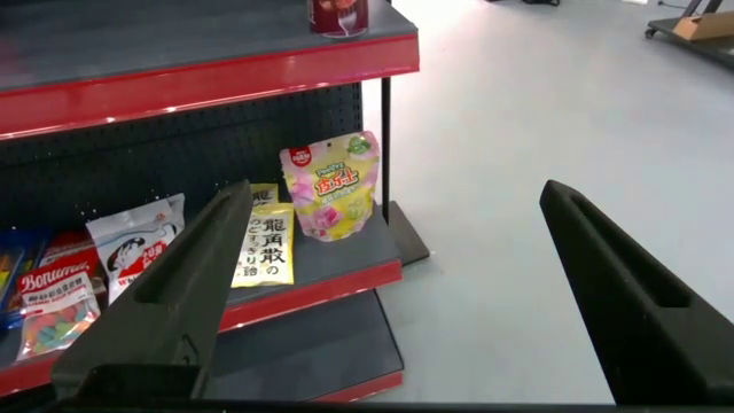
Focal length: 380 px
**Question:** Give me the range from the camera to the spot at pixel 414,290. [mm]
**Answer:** 1270 millimetres or so.

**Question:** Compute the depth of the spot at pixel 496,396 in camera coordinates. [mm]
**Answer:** Roughly 1048 millimetres from the viewpoint.

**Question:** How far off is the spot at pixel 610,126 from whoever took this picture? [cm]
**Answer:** Somewhere near 196.2 centimetres.

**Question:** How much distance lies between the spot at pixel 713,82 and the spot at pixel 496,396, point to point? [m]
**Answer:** They're about 2.471 metres apart.

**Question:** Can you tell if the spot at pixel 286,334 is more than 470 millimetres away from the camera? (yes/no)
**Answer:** Yes

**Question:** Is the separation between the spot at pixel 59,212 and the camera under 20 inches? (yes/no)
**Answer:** No

